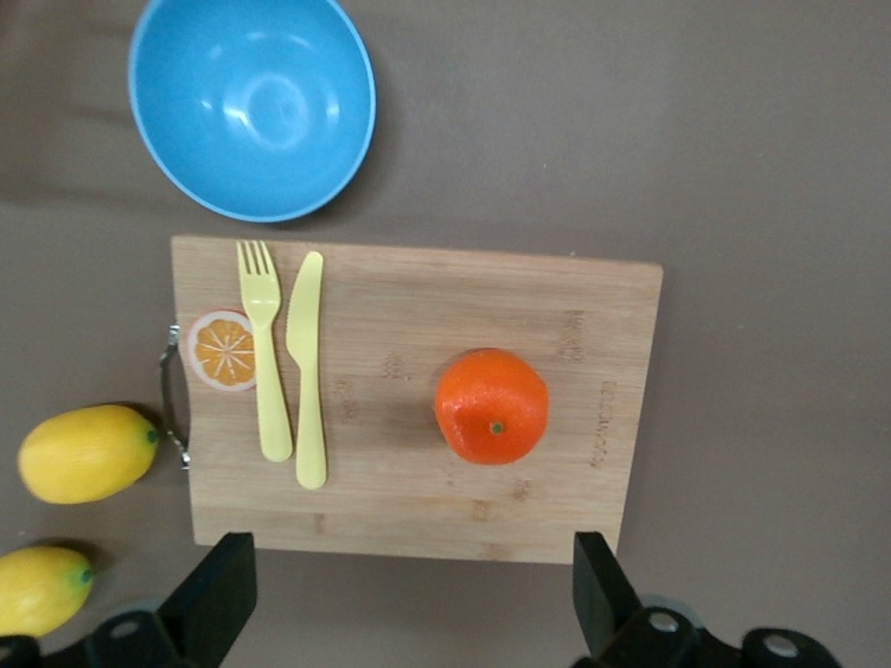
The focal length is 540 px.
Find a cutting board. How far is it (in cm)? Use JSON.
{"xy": [404, 309], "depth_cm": 36.9}
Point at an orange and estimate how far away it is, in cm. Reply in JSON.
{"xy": [490, 404], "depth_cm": 32.9}
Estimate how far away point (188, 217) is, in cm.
36.5
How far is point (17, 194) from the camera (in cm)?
36.0
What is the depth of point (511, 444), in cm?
33.5
